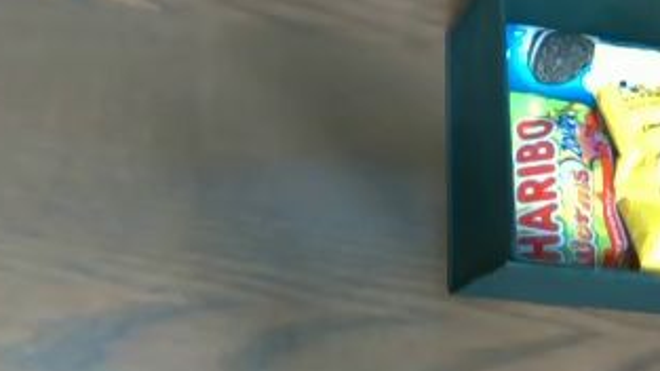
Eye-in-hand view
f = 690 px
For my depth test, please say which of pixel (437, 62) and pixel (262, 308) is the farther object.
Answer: Pixel (437, 62).
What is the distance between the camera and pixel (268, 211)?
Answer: 40.2 centimetres.
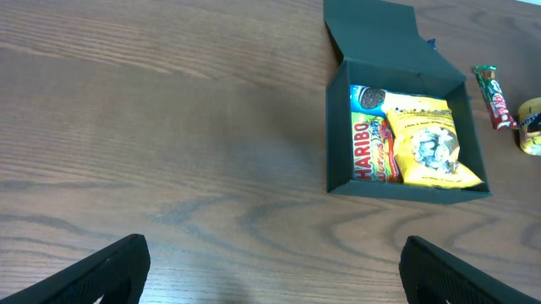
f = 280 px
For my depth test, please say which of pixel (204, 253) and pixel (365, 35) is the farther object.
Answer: Pixel (365, 35).
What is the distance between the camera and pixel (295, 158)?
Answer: 41.4 centimetres.
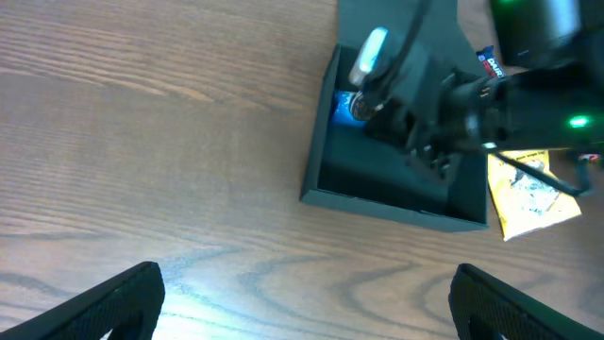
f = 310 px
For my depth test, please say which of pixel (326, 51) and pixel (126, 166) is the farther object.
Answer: Pixel (326, 51).
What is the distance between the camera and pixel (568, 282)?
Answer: 40.8 centimetres.
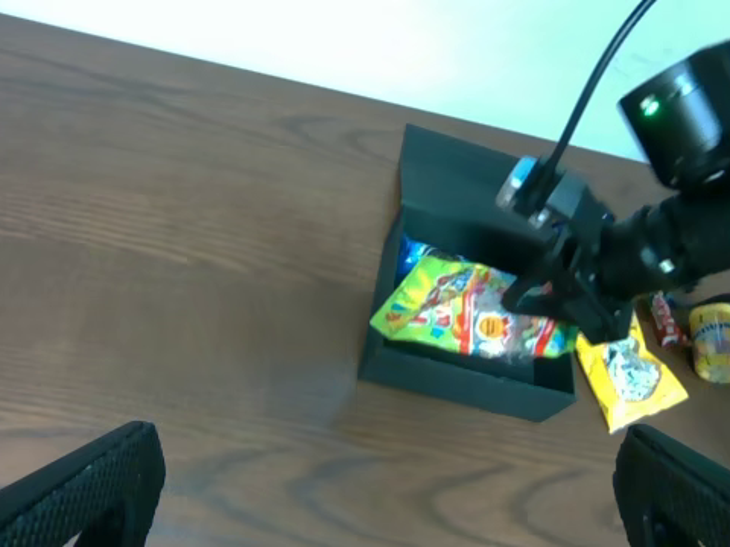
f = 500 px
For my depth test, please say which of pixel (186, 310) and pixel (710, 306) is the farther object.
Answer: Pixel (710, 306).
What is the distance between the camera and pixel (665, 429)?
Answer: 54.8 centimetres.
